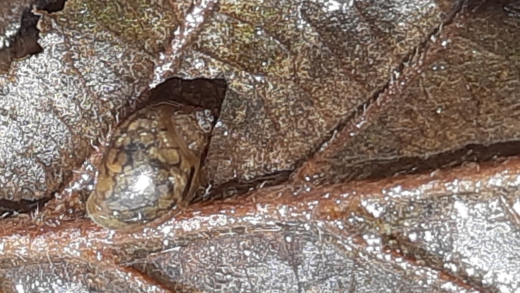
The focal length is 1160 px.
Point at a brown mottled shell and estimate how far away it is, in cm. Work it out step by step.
Location: (150, 166)
Endpoints: (102, 224), (196, 108)
Span in the image = √((196 - 102)² + (224 - 108)²) = 149 px
Real span ≈ 1.1 cm
Distance = focal length · real span / span in the image = 1160 · 1.1 / 149 = 8.6 cm
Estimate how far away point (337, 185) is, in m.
0.08
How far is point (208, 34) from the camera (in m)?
0.08
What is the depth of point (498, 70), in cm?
7.7
